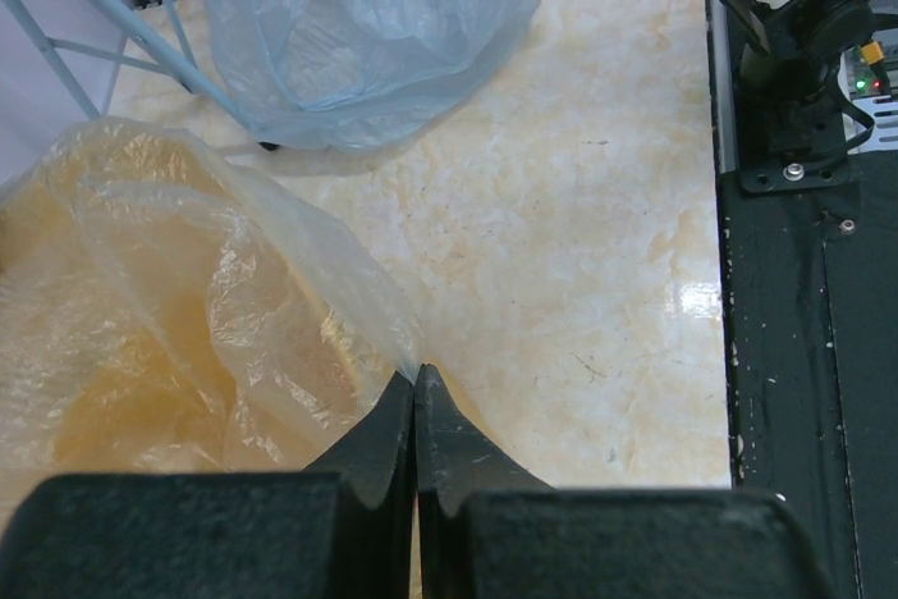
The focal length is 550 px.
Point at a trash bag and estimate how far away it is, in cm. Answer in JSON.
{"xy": [342, 69], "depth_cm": 52.5}
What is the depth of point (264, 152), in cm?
60.7
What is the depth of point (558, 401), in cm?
43.1
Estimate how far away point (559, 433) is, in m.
0.425
